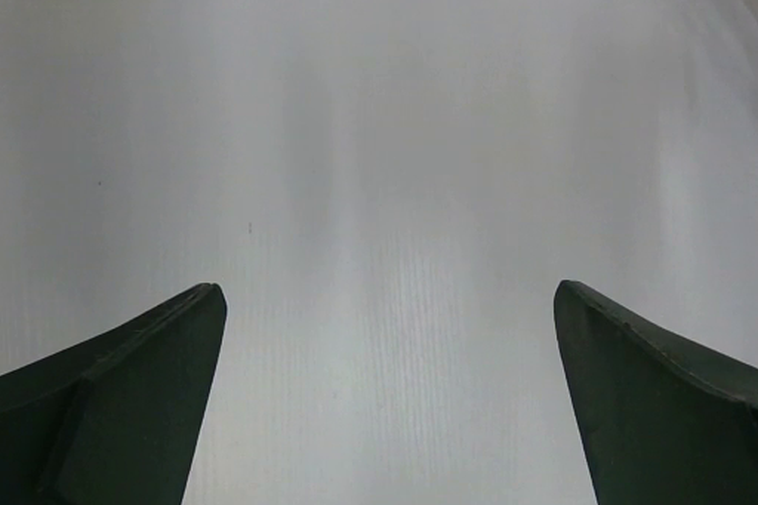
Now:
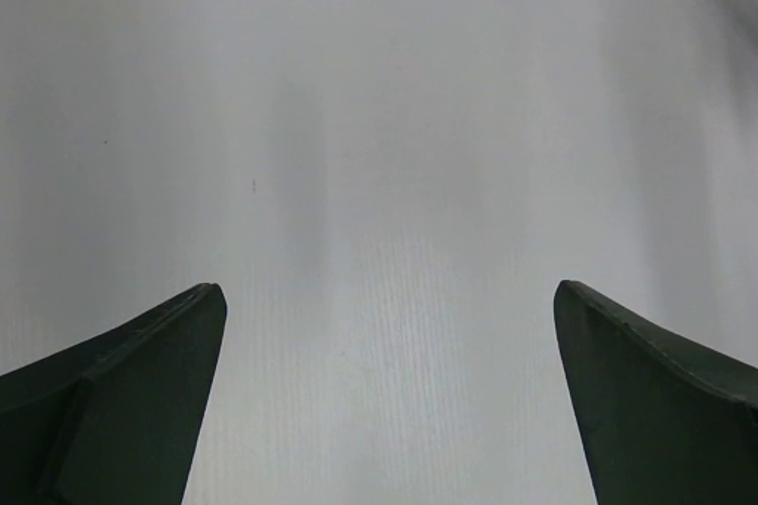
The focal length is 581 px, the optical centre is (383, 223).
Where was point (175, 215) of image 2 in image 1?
[168, 256]
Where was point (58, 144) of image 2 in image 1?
[52, 184]
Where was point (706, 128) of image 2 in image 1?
[714, 164]
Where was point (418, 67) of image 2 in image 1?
[420, 103]
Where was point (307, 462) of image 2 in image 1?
[294, 502]
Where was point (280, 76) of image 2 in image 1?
[279, 113]
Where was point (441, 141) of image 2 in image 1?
[441, 179]
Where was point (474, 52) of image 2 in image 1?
[479, 87]
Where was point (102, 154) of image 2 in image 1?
[96, 195]
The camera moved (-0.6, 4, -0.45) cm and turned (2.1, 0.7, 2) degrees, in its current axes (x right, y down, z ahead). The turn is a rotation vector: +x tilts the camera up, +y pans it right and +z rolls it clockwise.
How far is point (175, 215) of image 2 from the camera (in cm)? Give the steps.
In image 1: (168, 256)
Lens distortion: small
With the camera's turn undone = (168, 256) rotated by (-2.1, -0.7, -2) degrees = (161, 285)
Shift in y = 285 - 215 = 70 px
Pixels from centre = 285 - 223 = 62 px
Depth = (focal length * move down - pixels from centre * move ahead) / shift = (581 * 4 - 62 * (-0.45)) / 70 = (2324 - (-27.9)) / 70 = 2351.9 / 70 = 33.6 cm
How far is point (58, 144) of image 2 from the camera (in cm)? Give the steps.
In image 1: (52, 184)
Lens distortion: small
With the camera's turn undone = (52, 184) rotated by (-2.1, -0.7, -2) degrees = (42, 217)
Shift in y = 217 - 144 = 73 px
Pixels from centre = 217 - 223 = -6 px
Depth = (focal length * move down - pixels from centre * move ahead) / shift = (581 * 4 - (-6) * (-0.45)) / 73 = (2324 - 2.7) / 73 = 2321.3 / 73 = 31.8 cm
